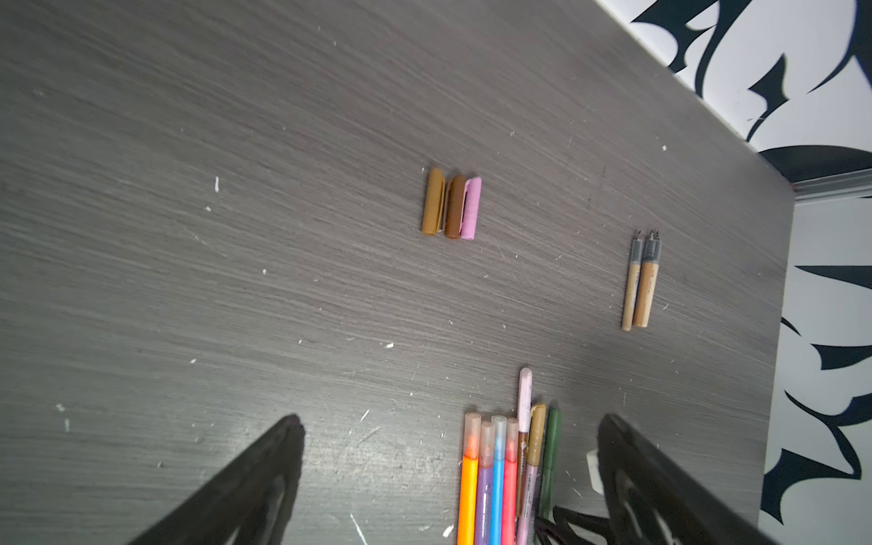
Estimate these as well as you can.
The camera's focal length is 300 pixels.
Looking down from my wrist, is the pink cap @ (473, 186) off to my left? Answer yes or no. No
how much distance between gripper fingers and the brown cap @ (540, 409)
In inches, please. 10.6
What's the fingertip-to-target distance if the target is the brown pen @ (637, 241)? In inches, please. 15.9
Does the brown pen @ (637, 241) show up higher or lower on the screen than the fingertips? Higher
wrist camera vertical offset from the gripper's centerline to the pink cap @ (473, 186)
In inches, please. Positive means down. -0.6
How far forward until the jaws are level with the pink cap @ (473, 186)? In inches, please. 9.3
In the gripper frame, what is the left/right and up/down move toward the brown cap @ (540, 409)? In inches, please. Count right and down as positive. [4.0, 7.5]
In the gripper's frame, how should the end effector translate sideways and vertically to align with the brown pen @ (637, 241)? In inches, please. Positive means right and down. [10.0, 2.8]
